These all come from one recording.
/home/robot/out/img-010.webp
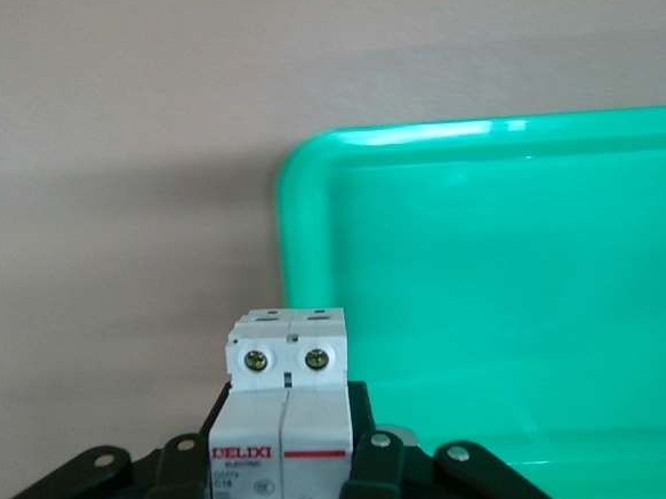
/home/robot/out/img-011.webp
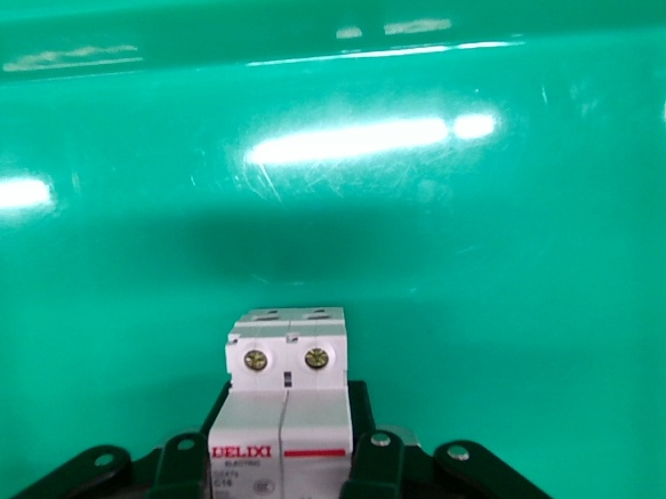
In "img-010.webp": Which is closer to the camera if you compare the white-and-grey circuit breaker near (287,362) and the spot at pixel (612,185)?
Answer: The white-and-grey circuit breaker near (287,362), it seems.
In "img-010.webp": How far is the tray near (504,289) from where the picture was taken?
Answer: About 0.287 m.
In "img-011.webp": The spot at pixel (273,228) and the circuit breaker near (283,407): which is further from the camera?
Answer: It would be the spot at pixel (273,228).
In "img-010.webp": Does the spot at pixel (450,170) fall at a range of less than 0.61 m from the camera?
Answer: yes
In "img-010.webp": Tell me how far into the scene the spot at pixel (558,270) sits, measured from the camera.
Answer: The camera is 0.284 m from the spot at pixel (558,270).
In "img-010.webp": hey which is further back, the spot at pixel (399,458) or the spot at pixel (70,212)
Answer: The spot at pixel (70,212) is deeper.
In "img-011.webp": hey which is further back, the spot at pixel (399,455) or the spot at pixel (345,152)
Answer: The spot at pixel (345,152), by depth.
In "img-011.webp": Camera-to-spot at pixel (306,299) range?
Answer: It's roughly 0.171 m from the lens.
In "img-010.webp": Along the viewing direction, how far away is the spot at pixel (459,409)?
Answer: About 0.308 m.
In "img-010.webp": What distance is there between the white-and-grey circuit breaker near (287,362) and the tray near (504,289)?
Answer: Best guess: 0.196 m.
